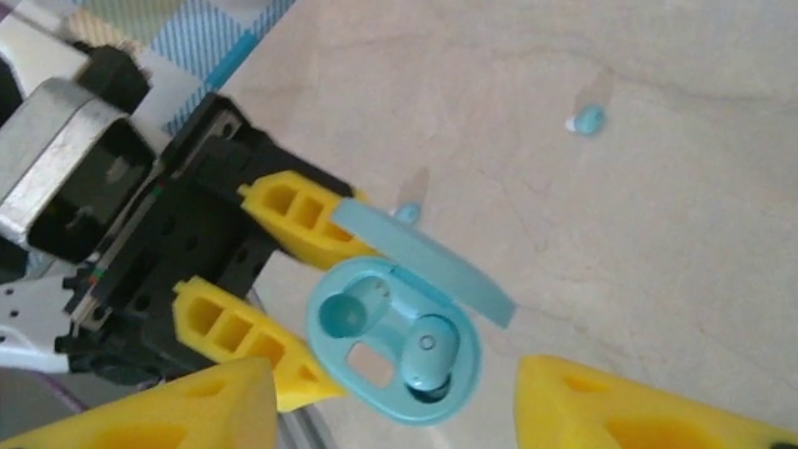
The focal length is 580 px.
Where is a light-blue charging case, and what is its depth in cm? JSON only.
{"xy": [396, 304], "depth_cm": 18.0}
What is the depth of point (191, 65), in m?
0.724
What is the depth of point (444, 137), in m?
0.495
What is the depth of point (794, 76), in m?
0.366
